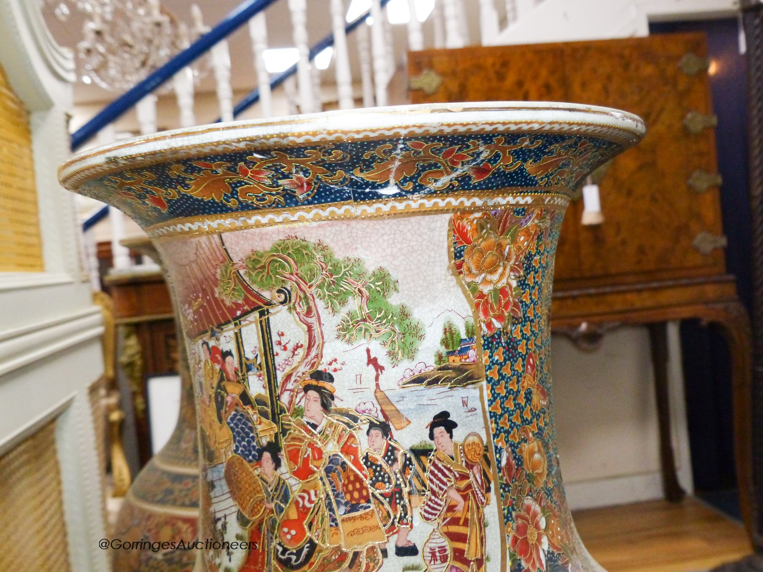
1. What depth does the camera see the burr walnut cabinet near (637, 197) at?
~292.1 cm
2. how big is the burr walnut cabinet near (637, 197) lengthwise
~150.0 cm
